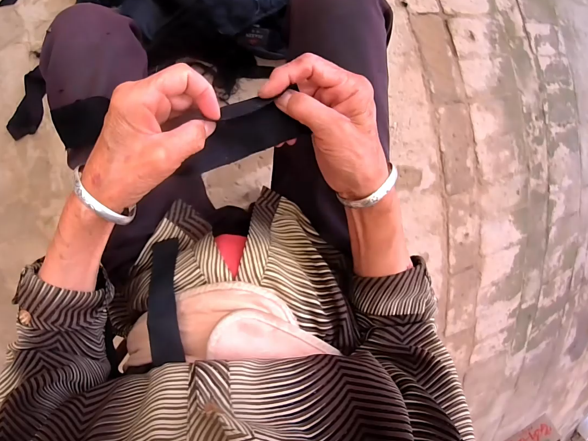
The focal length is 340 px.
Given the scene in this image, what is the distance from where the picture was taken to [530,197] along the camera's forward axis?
0.926 m

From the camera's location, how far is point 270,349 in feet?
0.969

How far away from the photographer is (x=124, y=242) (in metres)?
0.351

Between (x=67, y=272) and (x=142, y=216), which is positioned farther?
(x=142, y=216)

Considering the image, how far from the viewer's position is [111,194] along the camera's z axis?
20.1 cm

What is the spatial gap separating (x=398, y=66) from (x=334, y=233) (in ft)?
1.994

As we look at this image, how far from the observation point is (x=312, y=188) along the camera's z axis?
376 millimetres

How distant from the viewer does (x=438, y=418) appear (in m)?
0.205

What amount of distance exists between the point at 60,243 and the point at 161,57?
0.538 meters

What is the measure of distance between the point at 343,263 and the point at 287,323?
10.2 cm

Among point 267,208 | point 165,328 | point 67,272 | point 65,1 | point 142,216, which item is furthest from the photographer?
point 65,1

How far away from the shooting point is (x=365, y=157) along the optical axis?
0.249m

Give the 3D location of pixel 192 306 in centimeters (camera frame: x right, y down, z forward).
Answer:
(-9.7, 8.4, 30.8)

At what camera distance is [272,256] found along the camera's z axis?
0.336 meters

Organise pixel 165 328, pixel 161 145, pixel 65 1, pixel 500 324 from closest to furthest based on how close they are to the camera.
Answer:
pixel 161 145 < pixel 165 328 < pixel 65 1 < pixel 500 324

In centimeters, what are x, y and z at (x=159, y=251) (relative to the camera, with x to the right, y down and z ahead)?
(-14.6, 3.5, 34.5)

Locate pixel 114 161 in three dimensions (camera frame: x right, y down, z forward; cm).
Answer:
(-11.5, -3.9, 19.3)

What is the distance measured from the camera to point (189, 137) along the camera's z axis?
215 millimetres

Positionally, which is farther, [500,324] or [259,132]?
[500,324]

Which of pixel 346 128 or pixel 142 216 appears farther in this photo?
pixel 142 216

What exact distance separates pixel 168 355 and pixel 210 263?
100 mm

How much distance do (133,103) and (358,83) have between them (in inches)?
6.38

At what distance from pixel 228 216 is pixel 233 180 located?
38.5 centimetres
